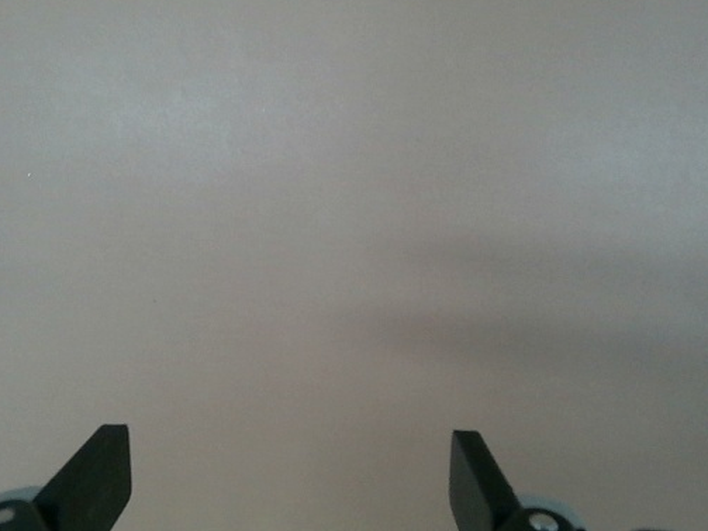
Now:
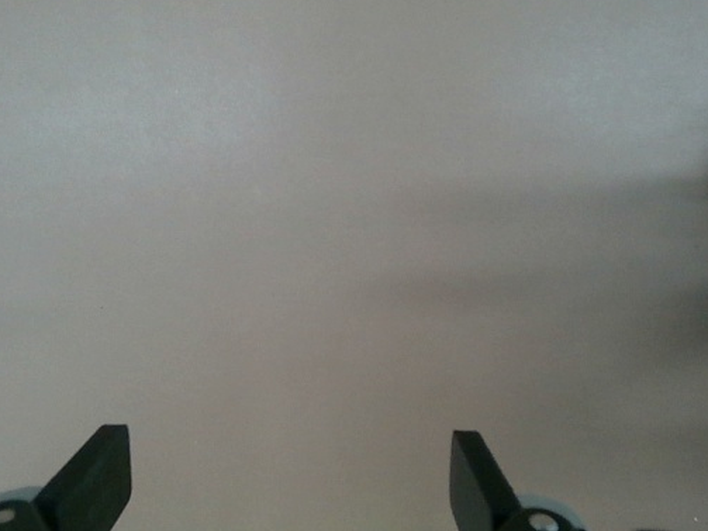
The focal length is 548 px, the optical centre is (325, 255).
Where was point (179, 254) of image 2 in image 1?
[238, 262]
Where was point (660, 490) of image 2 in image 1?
out of view
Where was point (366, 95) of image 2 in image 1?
[441, 141]
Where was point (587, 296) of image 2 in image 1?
[621, 364]
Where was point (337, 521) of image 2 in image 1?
out of view
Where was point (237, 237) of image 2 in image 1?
[296, 255]
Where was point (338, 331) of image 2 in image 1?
[377, 360]
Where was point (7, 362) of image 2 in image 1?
[55, 339]
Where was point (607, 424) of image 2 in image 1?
[622, 492]
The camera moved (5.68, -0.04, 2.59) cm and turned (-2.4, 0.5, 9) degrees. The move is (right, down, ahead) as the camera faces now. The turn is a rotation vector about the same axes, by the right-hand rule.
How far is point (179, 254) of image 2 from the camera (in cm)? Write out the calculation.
Match in image 1: (238, 262)
Lens distortion: small
With the camera's turn undone = (238, 262) rotated by (2.4, -0.5, -9) degrees = (233, 253)
Disparity in x = 233 - 179 = 54 px
Pixels from centre = 233 - 325 = -92 px
Depth = (focal length · move right - pixels from centre · move ahead) / disparity = (548 · 5.68 - (-92) · 2.59) / 54 = (3112.64 - (-238.28)) / 54 = 3350.92 / 54 = 62.1 cm
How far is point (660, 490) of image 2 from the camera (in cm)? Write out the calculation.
Match in image 1: out of view, so can't triangulate
Estimated depth ≈ 65.0 cm
